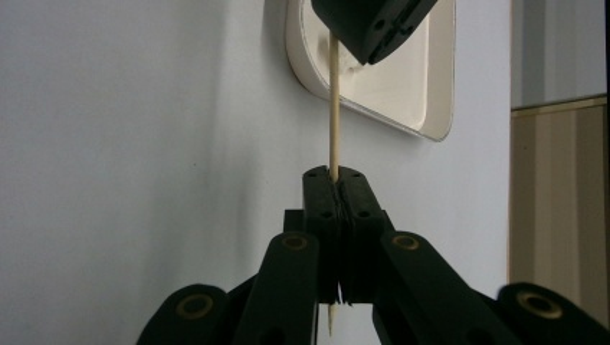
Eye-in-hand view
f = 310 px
**Question:** What distance is point (596,132) from the camera at? Measure in inches. Reply in plain English.
**Answer:** Point (596,132) sits 40.1 inches from the camera.

**Question:** From the camera's point of view, is point (127,157) or point (422,249) farther away? Reply in plain English.
**Answer:** When point (422,249) and point (127,157) are compared by camera distance, the farther is point (127,157).

**Question:** Order point (540,266) and point (402,105) by distance to the camera: which is closest? Reply in plain English.
**Answer:** Of point (540,266) and point (402,105), nearest the camera position is point (402,105).

**Question:** Going by depth from the camera, is point (294,55) the nearer one relative to point (587,48)?
**Answer:** yes

**Question:** Find the distance between point (127,157) and point (596,132). Measure in inches. Reply in plain English.
**Answer:** As the crow flies, point (127,157) to point (596,132) is 54.1 inches.

